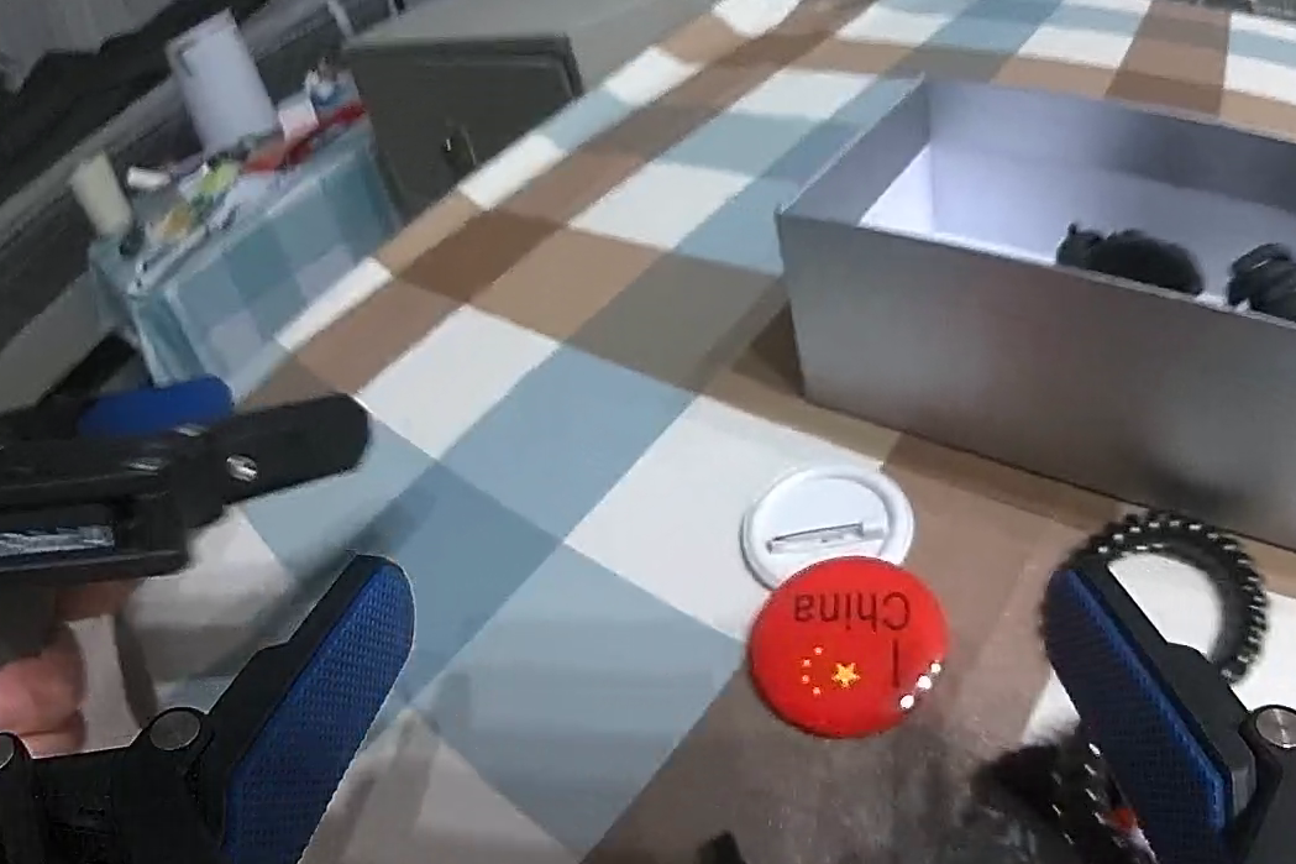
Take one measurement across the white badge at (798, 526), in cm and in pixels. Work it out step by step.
Actual size ≈ 4.3 cm
Opposite edges: (738, 539), (909, 504)
Apparent size = √((909 − 738)² + (539 − 504)²) = 175 px
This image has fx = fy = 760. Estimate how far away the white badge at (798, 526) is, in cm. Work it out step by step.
Distance = focal length × actual size / apparent size = 760 × 4.3 / 175 = 18.7 cm
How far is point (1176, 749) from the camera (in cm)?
6.5
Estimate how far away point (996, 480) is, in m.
0.186
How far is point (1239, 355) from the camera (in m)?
0.129
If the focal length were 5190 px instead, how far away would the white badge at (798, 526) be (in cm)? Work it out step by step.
Distance = focal length × actual size / apparent size = 5190 × 4.3 / 175 = 127.5 cm
